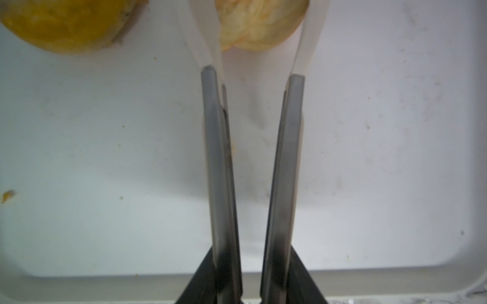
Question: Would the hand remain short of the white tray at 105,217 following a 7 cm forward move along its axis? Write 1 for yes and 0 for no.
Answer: 0

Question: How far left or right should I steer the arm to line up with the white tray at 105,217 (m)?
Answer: Left: 0.111 m

